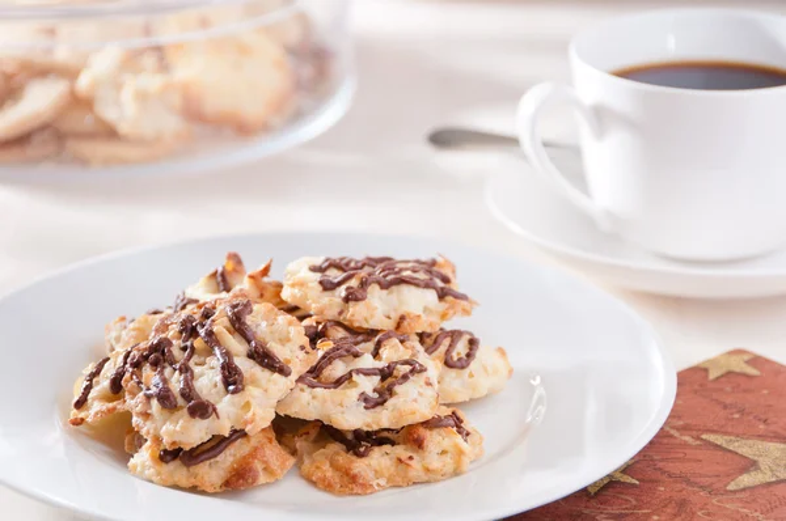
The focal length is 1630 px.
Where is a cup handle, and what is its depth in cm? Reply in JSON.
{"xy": [539, 149], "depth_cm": 60.7}
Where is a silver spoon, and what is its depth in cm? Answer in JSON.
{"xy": [478, 139], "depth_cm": 71.4}
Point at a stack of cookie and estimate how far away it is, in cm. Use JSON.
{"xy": [299, 372], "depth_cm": 45.4}
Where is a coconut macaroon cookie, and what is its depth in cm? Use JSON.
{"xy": [387, 454], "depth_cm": 45.4}
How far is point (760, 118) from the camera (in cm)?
56.0
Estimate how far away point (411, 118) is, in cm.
79.8
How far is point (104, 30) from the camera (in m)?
0.668
